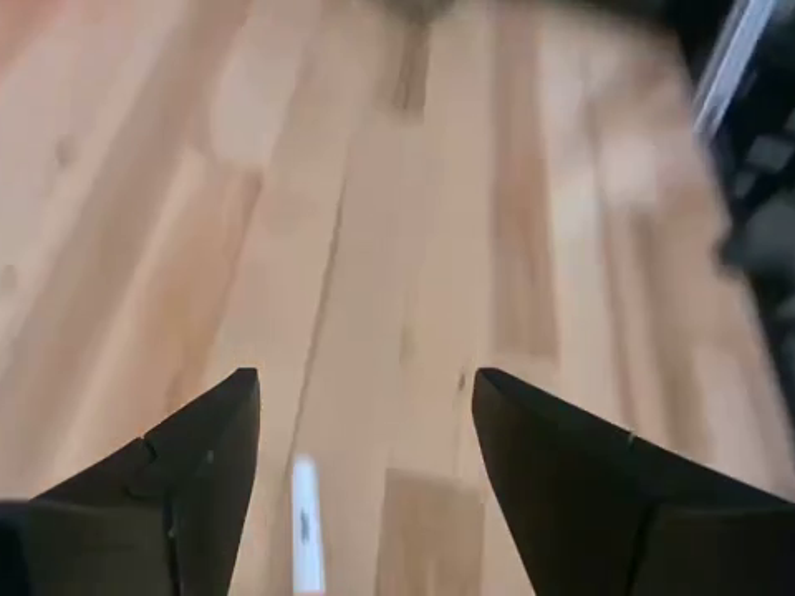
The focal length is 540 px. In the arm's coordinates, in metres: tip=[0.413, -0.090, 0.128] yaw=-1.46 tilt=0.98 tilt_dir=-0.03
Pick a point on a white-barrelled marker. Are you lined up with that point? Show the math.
White-barrelled marker: pixel (307, 545)
Spot straight below the gripper: (283, 534)
Gap right in the image ≈ 0.009 m
Gap up in the image ≈ -0.005 m
Image right, in the arm's axes = (cos(yaw), sin(yaw)) = (cos(-1.46), sin(-1.46)) = (0.111, -0.994)
Image up, in the arm's axes = (-sin(yaw), cos(yaw)) = (0.994, 0.111)
Move = gap right × image right + gap up × image up = 0.009 × (0.111, -0.994) + (-0.005) × (0.994, 0.111) = (-0.004, -0.010) m
Target = tip + move = (0.413, -0.090) + (-0.004, -0.010) = (0.409, -0.100) m
Distance to move = √((-0.004)² + (-0.010)²) = 0.011 m
Lined up (within 0.02 m)? 0.011 < 0.02, so yes
